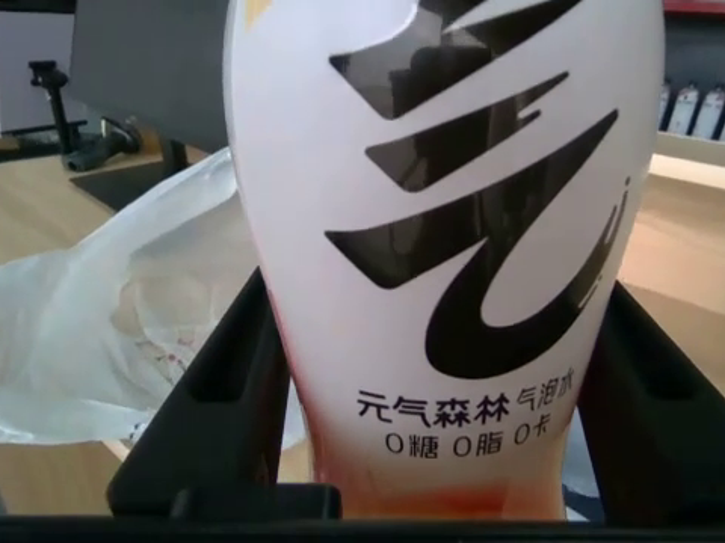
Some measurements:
depth to the spot at [490, 361]: 7.3 cm
camera depth of the spot at [388, 329]: 7.1 cm
the spot at [103, 297] depth (from camera): 47.0 cm
Distance (the spot at [573, 331], the spot at [103, 297]): 47.9 cm
